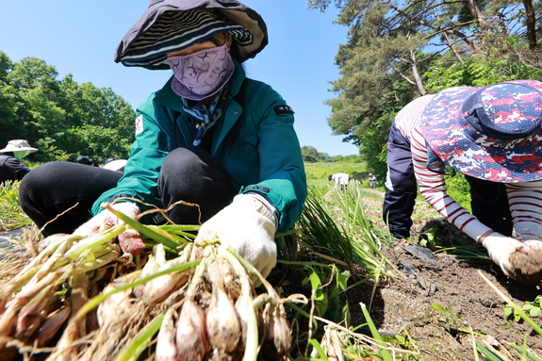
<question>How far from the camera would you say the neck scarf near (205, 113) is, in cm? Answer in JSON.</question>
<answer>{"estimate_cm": 75.8}</answer>
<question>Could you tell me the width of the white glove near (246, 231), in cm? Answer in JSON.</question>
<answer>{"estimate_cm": 11.7}</answer>
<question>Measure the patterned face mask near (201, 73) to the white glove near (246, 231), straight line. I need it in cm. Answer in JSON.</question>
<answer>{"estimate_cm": 42.4}</answer>
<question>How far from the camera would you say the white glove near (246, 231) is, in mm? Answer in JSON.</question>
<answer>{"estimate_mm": 471}</answer>
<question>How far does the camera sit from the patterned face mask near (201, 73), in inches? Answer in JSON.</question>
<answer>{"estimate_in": 28.7}</answer>
